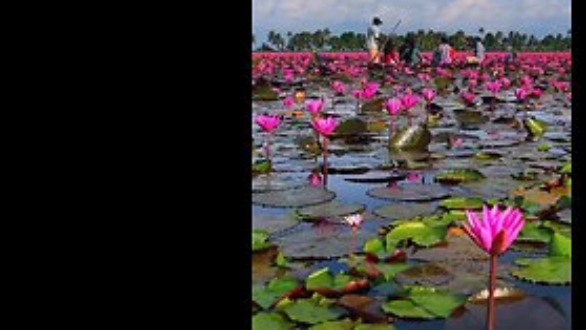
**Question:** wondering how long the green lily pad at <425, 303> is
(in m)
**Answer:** About 0.20 metres.

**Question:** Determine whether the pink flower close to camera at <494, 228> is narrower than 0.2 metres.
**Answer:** Yep.

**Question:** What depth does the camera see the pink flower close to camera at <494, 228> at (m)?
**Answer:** About 1.64 metres.

